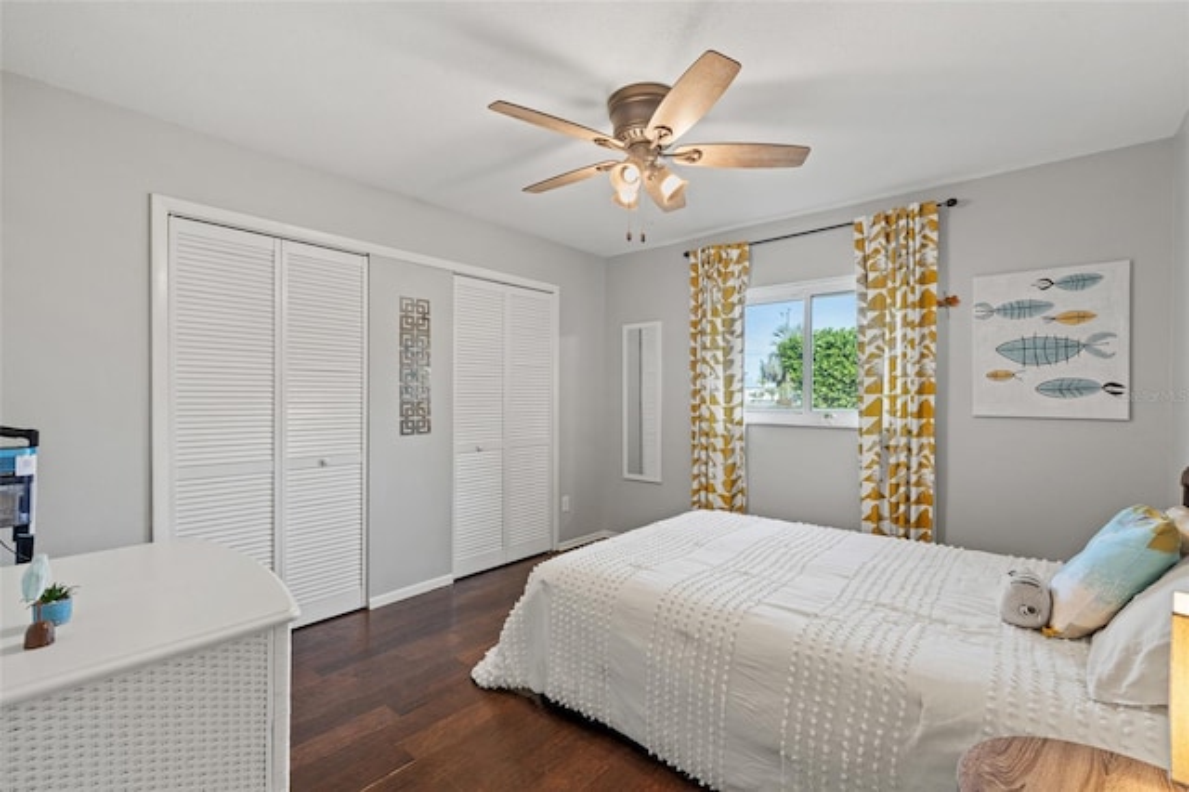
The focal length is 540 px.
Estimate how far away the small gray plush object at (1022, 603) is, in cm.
170.5
